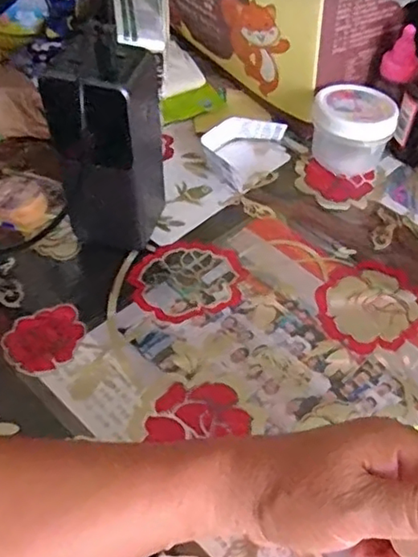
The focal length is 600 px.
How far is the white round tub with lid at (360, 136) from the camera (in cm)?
49.0
